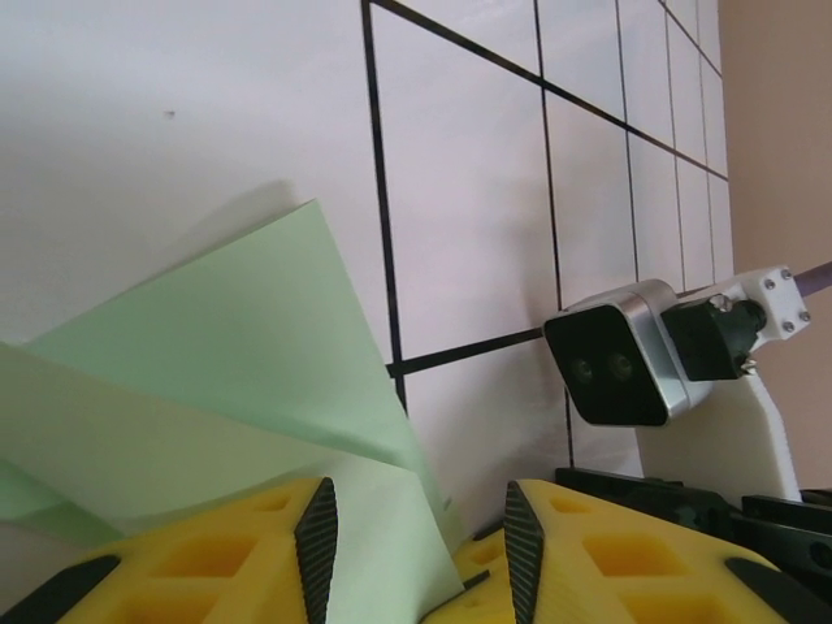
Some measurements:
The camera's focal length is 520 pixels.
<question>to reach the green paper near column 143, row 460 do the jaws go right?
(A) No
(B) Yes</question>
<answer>(A)</answer>
